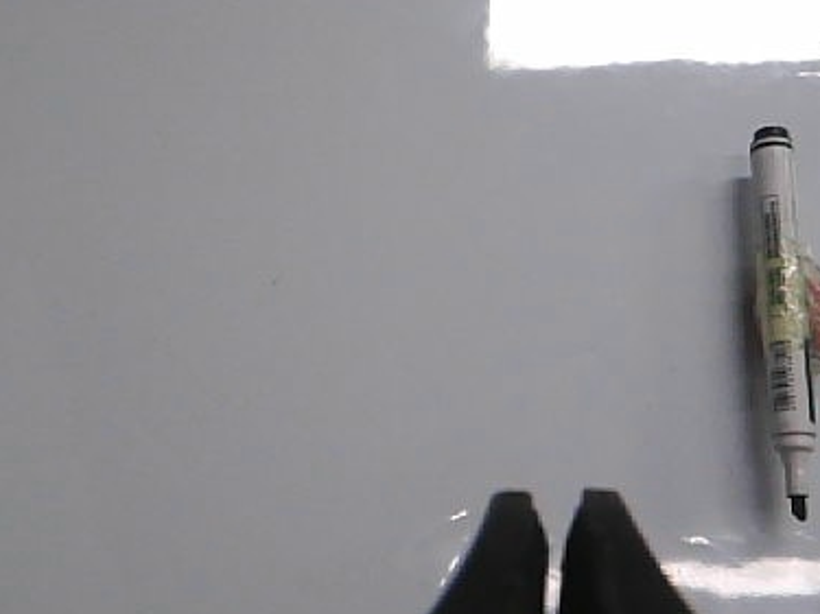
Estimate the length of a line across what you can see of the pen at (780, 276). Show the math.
Physical span ≈ 13.7 cm
Endpoints: (771, 127), (796, 517)
Span in pixels = √((796 − 771)² + (517 − 127)²) = 391 px
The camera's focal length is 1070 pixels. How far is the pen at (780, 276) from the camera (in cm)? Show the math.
Depth = focal length × physical span / span in pixels = 1070 × 13.7 / 391 = 37.5 cm
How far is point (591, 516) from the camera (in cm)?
10.8
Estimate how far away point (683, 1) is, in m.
0.430
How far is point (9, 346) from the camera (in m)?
0.350
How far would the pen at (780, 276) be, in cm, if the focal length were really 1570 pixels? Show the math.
Depth = focal length × physical span / span in pixels = 1570 × 13.7 / 391 = 55.0 cm
